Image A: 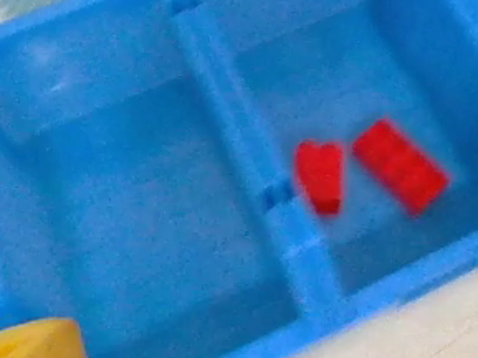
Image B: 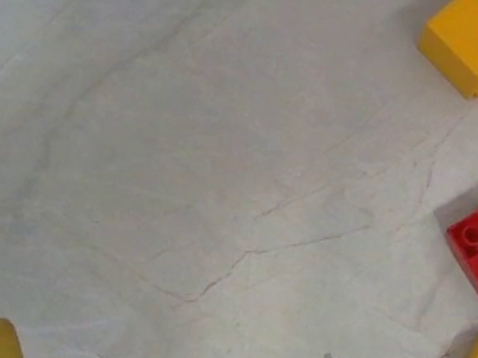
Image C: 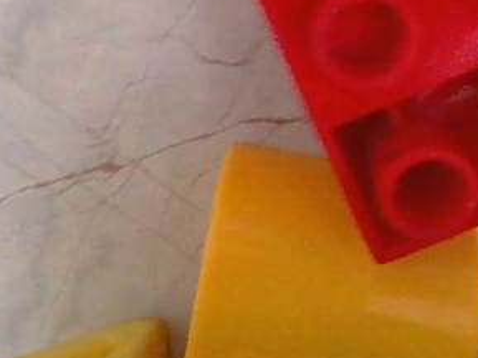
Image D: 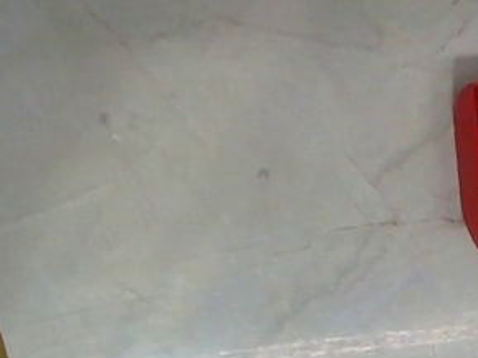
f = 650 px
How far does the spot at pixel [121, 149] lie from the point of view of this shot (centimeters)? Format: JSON {"estimate_cm": 23.7}
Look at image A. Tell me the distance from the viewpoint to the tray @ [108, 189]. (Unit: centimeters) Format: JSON {"estimate_cm": 46.6}
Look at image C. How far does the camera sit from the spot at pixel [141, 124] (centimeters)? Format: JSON {"estimate_cm": 8.2}
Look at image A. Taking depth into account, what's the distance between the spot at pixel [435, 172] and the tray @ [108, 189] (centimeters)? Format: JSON {"estimate_cm": 22.5}
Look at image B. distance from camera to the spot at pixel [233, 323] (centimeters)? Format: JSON {"estimate_cm": 31.2}
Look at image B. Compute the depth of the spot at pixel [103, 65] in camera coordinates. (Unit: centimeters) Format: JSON {"estimate_cm": 34.2}
